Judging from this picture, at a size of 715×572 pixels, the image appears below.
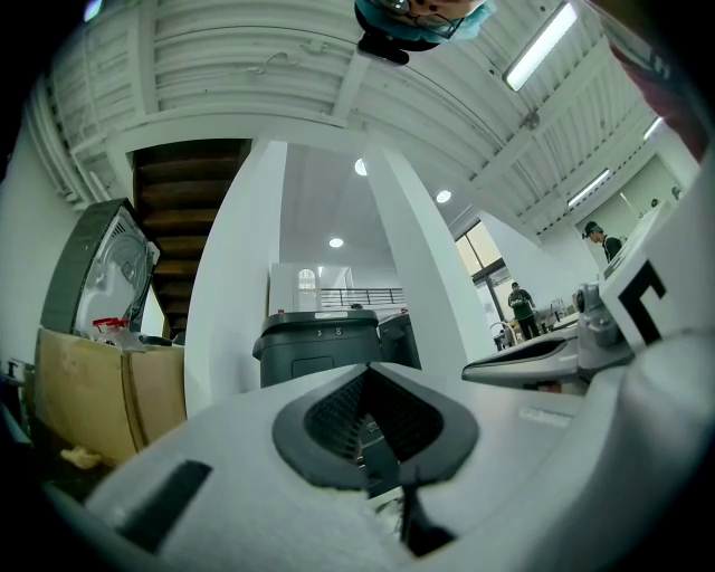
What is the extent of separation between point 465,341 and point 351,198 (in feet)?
16.43

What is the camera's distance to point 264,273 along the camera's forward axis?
1454 millimetres

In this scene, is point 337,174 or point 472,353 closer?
point 472,353

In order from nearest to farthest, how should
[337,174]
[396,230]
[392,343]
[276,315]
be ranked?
[276,315], [396,230], [392,343], [337,174]

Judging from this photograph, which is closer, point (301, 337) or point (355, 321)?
point (301, 337)

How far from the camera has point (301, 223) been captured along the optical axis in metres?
5.05

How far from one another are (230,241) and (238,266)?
0.529 feet

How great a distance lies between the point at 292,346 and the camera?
58.5cm

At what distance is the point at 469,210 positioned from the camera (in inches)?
200.58

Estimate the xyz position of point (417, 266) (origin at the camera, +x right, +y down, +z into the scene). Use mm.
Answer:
(232, -72, 699)

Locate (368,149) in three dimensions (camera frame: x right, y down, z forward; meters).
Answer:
(0.043, -1.086, 1.154)

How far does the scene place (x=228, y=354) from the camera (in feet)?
1.75

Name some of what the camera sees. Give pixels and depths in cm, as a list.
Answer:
- dark bin (318, 346): 62.0 cm
- white column (229, 314): 58.9 cm

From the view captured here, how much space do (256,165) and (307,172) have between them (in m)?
3.74

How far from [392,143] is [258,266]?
1.46 m

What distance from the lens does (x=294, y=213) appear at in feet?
15.42

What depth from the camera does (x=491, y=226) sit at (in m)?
4.57

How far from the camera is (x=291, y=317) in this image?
23.22 inches
